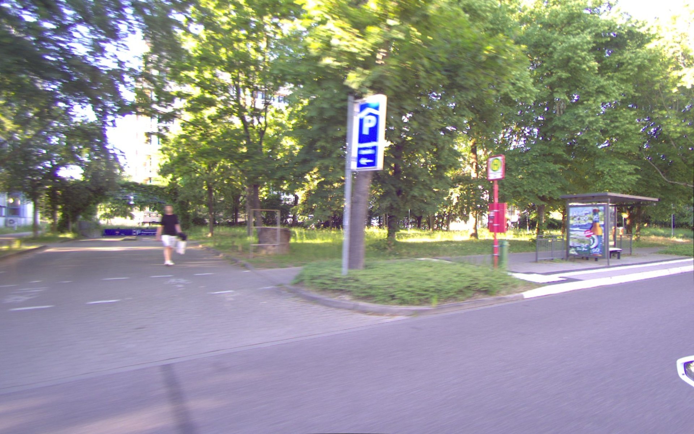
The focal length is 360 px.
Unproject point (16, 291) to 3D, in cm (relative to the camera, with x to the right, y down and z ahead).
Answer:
(-610, 126, 651)

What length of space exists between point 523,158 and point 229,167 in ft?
61.6

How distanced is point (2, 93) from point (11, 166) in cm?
1990

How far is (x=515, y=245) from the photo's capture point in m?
17.6

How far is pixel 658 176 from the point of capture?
23.6m

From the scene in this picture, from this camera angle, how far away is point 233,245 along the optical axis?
15.6m

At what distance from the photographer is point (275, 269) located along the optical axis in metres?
9.49

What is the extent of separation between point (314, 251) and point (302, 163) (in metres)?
3.31

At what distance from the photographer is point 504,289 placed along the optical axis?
25.2ft

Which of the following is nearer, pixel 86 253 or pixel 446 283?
pixel 446 283

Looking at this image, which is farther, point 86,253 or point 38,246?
point 38,246

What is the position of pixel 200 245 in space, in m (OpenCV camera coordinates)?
(-7.08, 1.18, 16.94)

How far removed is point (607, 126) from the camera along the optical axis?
1698 cm

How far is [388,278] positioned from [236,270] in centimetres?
474

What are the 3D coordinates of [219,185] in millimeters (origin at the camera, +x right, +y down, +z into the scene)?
(-10618, -2656, 29153)

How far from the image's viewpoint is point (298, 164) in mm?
12327

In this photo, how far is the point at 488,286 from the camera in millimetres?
7577

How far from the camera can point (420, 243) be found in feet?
60.3

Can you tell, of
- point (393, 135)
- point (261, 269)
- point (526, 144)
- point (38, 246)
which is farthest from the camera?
point (526, 144)

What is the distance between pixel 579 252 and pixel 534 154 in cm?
634

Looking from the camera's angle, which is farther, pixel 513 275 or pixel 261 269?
pixel 261 269

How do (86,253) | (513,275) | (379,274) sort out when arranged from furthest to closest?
(86,253) → (513,275) → (379,274)

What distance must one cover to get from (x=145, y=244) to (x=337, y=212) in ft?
94.4
